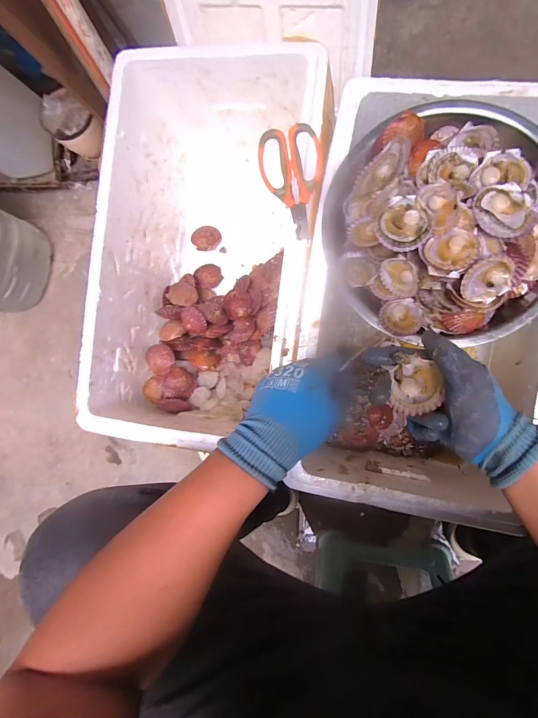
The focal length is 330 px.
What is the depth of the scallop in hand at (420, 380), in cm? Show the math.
Edges: (416, 352), (415, 416)
Actual span ≈ 7.0 cm
Span in the image = √((416 - 415)² + (416 - 352)²) = 64 px
Depth = focal length · actual span / span in the image = 330 · 7.0 / 64 = 36.1 cm
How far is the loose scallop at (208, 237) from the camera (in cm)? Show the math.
Edges: (190, 238), (222, 238)
Actual span ≈ 7.7 cm
Span in the image = 222 - 190 = 32 px
Depth = focal length · actual span / span in the image = 330 · 7.7 / 32 = 79.4 cm
